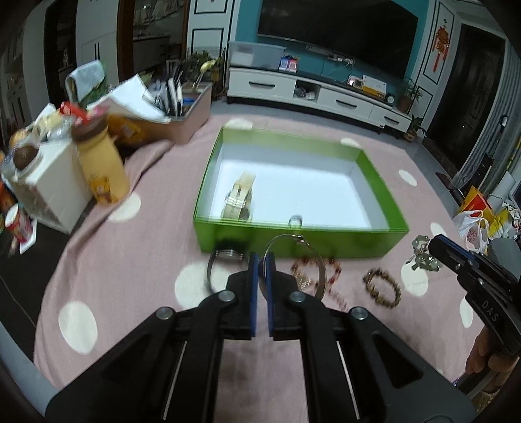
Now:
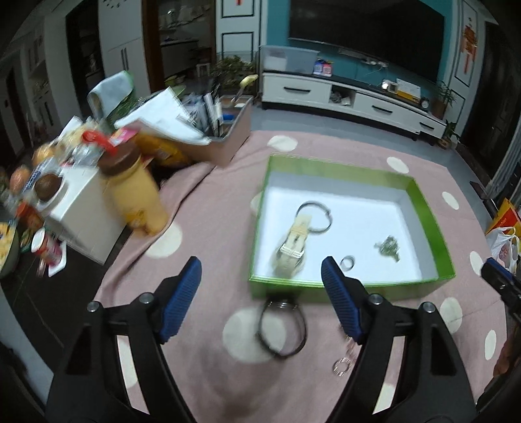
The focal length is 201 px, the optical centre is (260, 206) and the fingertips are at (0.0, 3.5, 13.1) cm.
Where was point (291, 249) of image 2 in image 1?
[235, 199]
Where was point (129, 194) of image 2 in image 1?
[96, 159]
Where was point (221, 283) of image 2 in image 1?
[174, 241]
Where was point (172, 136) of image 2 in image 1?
[137, 114]
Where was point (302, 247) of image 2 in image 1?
[245, 197]
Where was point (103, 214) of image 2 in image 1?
[72, 184]
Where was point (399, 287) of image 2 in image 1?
[347, 235]
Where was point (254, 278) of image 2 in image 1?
[198, 219]
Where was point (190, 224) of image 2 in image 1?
[149, 191]
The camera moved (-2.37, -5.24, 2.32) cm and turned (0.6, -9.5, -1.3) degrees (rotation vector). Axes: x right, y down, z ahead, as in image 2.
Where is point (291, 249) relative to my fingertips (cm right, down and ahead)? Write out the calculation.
In image 1: (235, 199)
Lens distortion: small
Corrected for the turn = (235, 199) rotated by (-0.6, 9.5, 1.3) degrees = (269, 201)
Disparity in y = 201 - 249 = -48 px
Pixels from centre = 201 - 206 = -5 px
Depth = (focal length · move down - pixels from centre · move ahead) / disparity = (201 · (-5.24) - (-5) · 2.32) / (-48) = (-1053.24 - (-11.6)) / (-48) = -1041.64 / (-48) = 21.7 cm
Right of the camera ≈ 3.5 cm
Down from the camera ≈ 4.8 cm
From the fingertips = (right, down, depth) - fingertips = (3.5, 4.8, 21.7) - (0.0, 3.5, 13.1) = (3.5, 1.3, 8.6) cm
Between the fingers? no
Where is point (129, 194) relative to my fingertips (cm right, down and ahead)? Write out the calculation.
In image 1: (96, 159)
Lens distortion: too large to triangulate
Depth ≈ 22.0 cm
Right of the camera ≈ -17.0 cm
Down from the camera ≈ -1.6 cm
From the fingertips = (right, down, depth) - fingertips = (-17.0, -1.6, 22.0) - (0.0, 3.5, 13.1) = (-17.0, -5.1, 8.9) cm
Between the fingers? no
